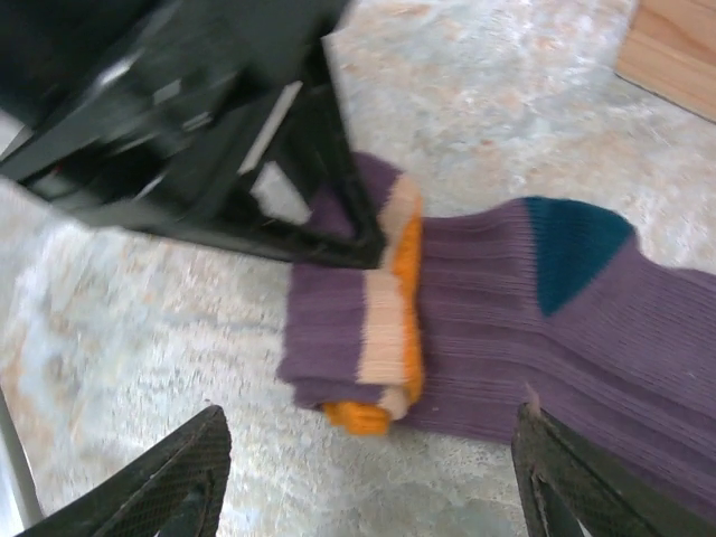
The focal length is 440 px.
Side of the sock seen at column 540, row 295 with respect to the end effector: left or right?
Right
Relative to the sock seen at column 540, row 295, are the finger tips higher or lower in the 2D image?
Lower
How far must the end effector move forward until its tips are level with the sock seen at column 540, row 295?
2.3 inches
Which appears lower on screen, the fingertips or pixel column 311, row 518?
Pixel column 311, row 518
